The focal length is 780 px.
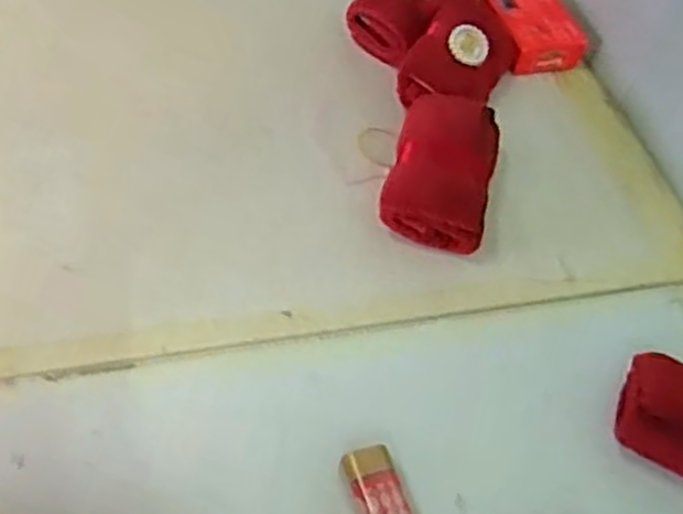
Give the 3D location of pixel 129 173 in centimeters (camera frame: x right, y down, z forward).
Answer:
(-18.1, -7.1, 64.9)

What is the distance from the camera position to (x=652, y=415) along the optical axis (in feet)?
1.76

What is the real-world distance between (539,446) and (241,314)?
0.23m

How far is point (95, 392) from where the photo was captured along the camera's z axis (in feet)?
1.76

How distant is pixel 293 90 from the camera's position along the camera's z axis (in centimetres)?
75.4

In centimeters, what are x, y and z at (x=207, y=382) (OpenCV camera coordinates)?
(-9.6, 9.0, 55.6)

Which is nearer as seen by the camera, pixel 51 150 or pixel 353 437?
pixel 353 437

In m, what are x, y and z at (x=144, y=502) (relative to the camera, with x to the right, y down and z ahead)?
(-0.127, 0.158, 0.499)

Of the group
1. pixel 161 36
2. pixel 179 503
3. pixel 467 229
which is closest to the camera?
pixel 179 503

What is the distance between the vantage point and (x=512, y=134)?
74.0cm

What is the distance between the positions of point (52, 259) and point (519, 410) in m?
0.37

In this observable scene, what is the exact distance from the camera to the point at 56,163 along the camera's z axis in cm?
64.3

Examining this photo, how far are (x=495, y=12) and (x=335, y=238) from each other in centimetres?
31.0

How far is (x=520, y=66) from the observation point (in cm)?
77.3

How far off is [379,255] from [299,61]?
263mm

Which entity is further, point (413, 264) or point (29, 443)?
point (413, 264)

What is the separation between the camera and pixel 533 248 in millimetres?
657

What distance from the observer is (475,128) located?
665 millimetres

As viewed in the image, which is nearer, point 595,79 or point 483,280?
point 483,280

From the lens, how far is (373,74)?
772 mm

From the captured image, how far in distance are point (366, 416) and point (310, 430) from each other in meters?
0.04

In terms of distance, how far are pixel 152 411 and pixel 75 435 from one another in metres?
0.05

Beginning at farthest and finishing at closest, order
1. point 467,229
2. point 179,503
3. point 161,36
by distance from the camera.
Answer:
point 161,36, point 467,229, point 179,503
